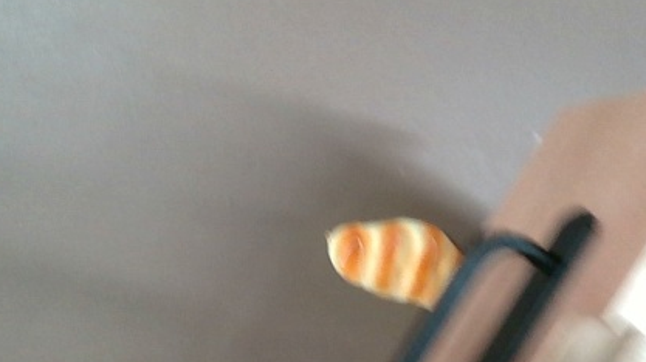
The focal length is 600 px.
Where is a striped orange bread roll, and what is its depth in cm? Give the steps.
Location: (400, 259)
Endpoints: (382, 295), (401, 219)
Span in pixels = √((401 − 382)² + (295 − 219)²) = 78 px
Real span ≈ 6.1 cm
Distance from the camera = focal length × real span ÷ span in pixels = 600 × 6.1 ÷ 78 = 46.9 cm
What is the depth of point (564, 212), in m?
0.242
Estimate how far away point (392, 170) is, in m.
0.479
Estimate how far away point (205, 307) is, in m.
0.479
